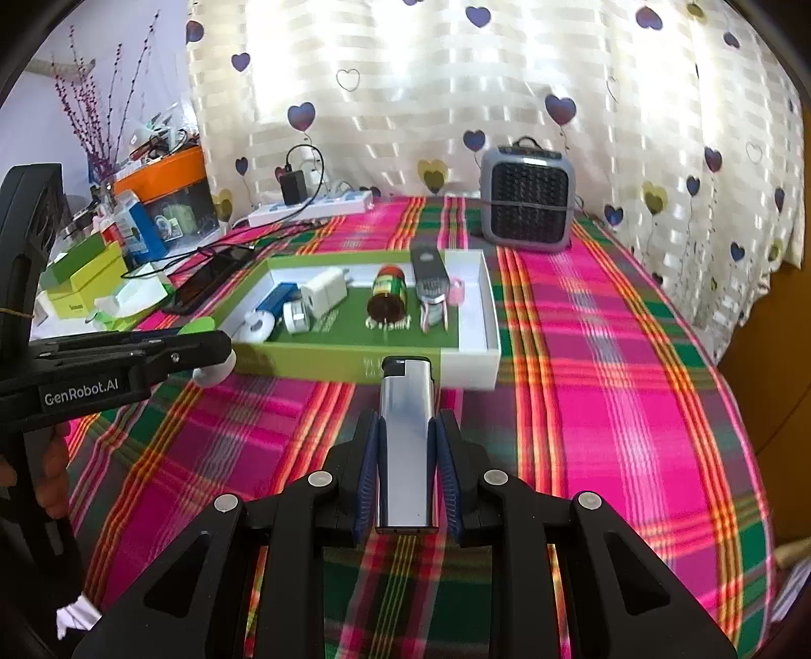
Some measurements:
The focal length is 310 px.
Is the black remote too wide to grasp if the fingers open to 60 millimeters?

no

Which way along the image's horizontal axis does the black remote need to go to meet the black adapter? Reply with left or right.

left

depth check: moving the black remote to the black adapter, does it go closer to the camera or farther from it?

farther

